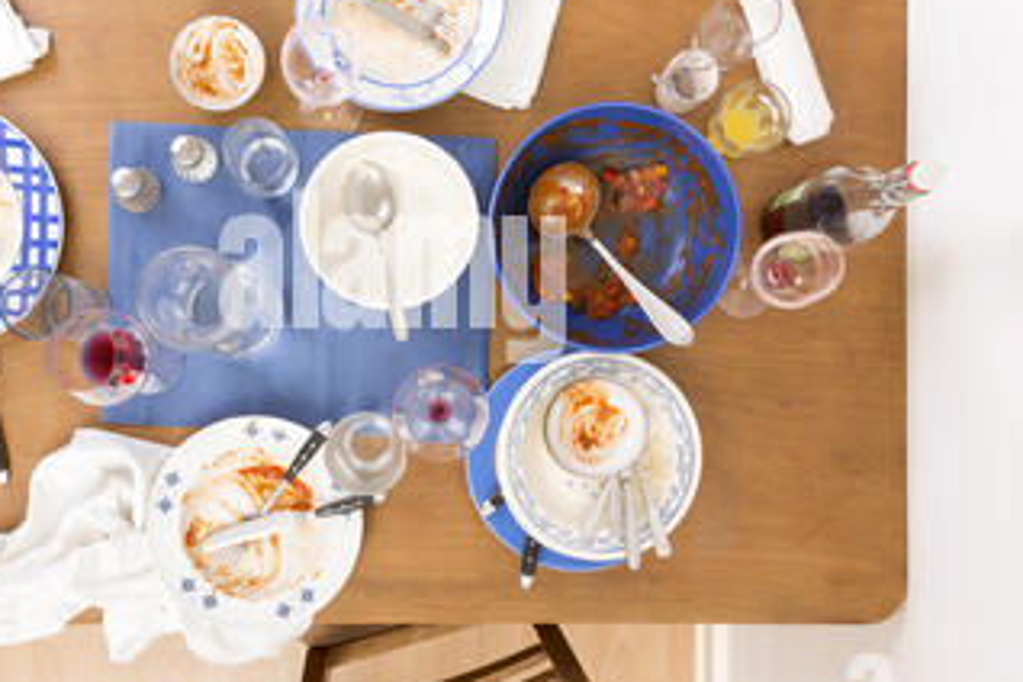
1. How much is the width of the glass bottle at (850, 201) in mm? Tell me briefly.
Something like 86 millimeters.
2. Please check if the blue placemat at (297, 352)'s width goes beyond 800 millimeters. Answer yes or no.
no
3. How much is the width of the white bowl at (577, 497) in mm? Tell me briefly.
roughly 229 millimeters
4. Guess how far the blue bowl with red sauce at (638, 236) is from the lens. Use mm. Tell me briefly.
Roughly 1199 millimeters from the viewpoint.
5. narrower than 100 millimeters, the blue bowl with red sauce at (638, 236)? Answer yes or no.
no
